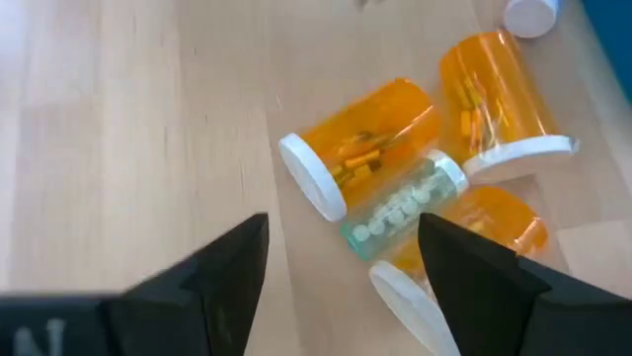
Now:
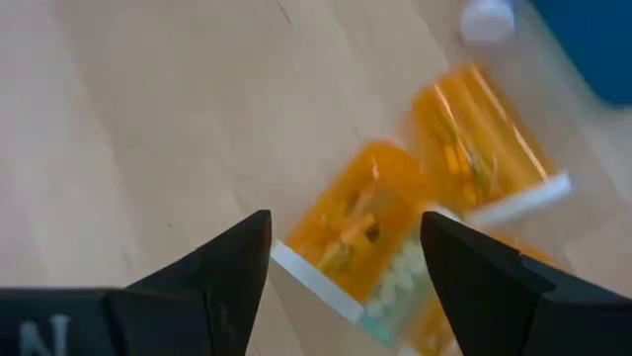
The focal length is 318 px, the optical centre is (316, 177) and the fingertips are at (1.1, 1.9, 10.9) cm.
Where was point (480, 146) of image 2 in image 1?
[489, 101]
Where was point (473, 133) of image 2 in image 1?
[486, 89]
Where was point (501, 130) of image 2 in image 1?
[510, 91]
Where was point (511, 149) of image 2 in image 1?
[518, 108]
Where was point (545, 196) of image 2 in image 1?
[541, 150]
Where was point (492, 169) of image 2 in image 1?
[495, 120]
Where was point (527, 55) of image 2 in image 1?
[565, 52]
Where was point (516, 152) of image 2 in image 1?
[523, 111]
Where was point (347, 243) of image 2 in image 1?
[350, 167]
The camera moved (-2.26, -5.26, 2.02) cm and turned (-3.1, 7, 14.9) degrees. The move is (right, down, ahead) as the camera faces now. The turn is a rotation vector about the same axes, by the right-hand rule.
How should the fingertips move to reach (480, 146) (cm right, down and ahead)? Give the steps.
Same point in image 1: (489, 101)
Lens distortion: small
With the camera's turn undone = (489, 101) rotated by (3.1, -7, -14.9) degrees = (418, 51)
Shift in y = 51 − 146 = -95 px
Pixels from centre = 51 − 177 = -126 px
Depth = (focal length × move down − pixels from centre × move ahead) / shift = (318 × (-5.26) − (-126) × 2.02) / (-95) = (-1672.68 − (-254.52)) / (-95) = -1418.16 / (-95) = 14.9 cm
Right of the camera = (x − centre x) × depth / focal length = (480 − 316) × 14.9 / 318 = 7.7 cm
Down from the camera = (y − centre y) × depth / focal length = (146 − 177) × 14.9 / 318 = -1.5 cm
Offset = (right, down, depth) − fingertips = (7.7, -1.5, 14.9) − (1.1, 1.9, 10.9) = (6.6, -3.4, 4.0) cm
Is that point where the fingertips would close? no
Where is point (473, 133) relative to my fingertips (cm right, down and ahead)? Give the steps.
Same point in image 1: (486, 89)
Lens distortion: small
With the camera's turn undone = (486, 89) rotated by (3.1, -7, -14.9) degrees = (413, 40)
Shift in y = 40 − 133 = -93 px
Pixels from centre = 40 − 177 = -137 px
Depth = (focal length × move down − pixels from centre × move ahead) / shift = (318 × (-5.26) − (-137) × 2.02) / (-93) = (-1672.68 − (-276.74)) / (-93) = -1395.94 / (-93) = 15.0 cm
Right of the camera = (x − centre x) × depth / focal length = (473 − 316) × 15.0 / 318 = 7.4 cm
Down from the camera = (y − centre y) × depth / focal length = (133 − 177) × 15.0 / 318 = -2.1 cm
Offset = (right, down, depth) − fingertips = (7.4, -2.1, 15.0) − (1.1, 1.9, 10.9) = (6.3, -4.0, 4.1) cm
Is that point where the fingertips would close? no
